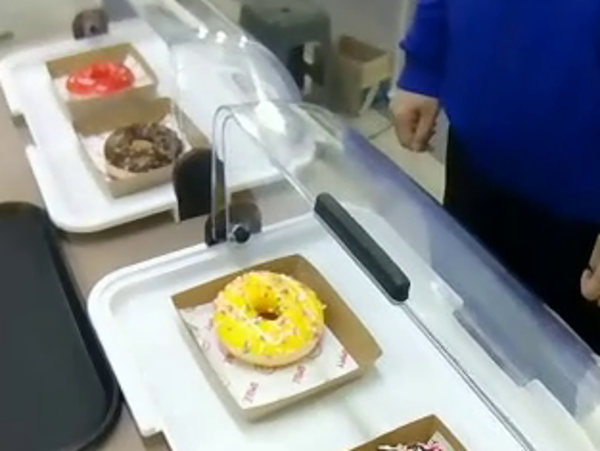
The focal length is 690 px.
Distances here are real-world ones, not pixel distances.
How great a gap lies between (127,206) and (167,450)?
0.286 metres

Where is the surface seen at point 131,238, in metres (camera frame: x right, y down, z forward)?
(-0.174, 0.012, 0.702)

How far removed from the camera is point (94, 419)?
526mm

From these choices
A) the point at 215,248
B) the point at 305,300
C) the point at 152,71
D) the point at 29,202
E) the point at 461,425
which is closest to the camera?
the point at 461,425

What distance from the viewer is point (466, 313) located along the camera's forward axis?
42.6 centimetres

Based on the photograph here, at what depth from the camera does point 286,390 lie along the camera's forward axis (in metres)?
0.550

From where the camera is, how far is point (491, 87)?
28.36 inches

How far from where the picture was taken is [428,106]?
895 mm

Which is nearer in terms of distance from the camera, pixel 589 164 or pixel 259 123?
pixel 259 123

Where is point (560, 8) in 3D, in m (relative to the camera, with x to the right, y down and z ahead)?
(0.239, -0.204, 0.593)

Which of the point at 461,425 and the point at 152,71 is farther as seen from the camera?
the point at 152,71

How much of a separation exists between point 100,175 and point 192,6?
0.703 feet

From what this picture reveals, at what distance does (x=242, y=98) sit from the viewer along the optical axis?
2.182 feet

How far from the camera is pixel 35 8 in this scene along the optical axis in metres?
2.758

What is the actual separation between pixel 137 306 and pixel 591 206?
484 millimetres

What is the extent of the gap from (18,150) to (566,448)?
0.726 metres

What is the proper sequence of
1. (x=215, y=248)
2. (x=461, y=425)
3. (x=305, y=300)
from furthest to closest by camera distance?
1. (x=215, y=248)
2. (x=305, y=300)
3. (x=461, y=425)

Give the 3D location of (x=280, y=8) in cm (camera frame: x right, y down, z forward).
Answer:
(-7.4, -83.8, 259.9)

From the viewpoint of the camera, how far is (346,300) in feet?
2.079

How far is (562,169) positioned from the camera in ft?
2.295

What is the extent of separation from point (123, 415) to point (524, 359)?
1.039 ft

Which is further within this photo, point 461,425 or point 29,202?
point 29,202

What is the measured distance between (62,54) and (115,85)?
16.4cm
